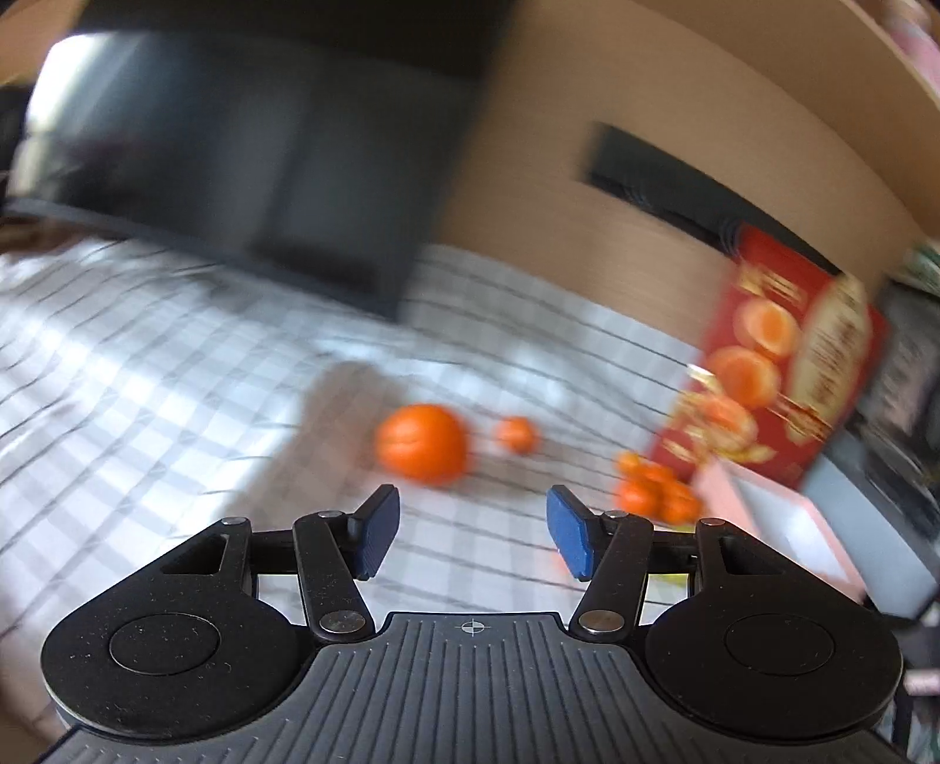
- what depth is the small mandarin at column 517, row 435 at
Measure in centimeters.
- It's roughly 44.5 cm from the lens.
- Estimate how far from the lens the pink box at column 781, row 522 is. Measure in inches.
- The camera is 19.3 in from the pink box at column 781, row 522.
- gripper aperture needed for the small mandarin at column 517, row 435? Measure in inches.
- About 1.9 in.
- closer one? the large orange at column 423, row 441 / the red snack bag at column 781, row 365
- Pretty sure it's the large orange.
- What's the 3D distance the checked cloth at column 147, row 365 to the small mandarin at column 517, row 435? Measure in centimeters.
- 35.5 cm
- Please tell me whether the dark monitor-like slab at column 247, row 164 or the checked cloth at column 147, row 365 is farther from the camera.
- Farther: the dark monitor-like slab
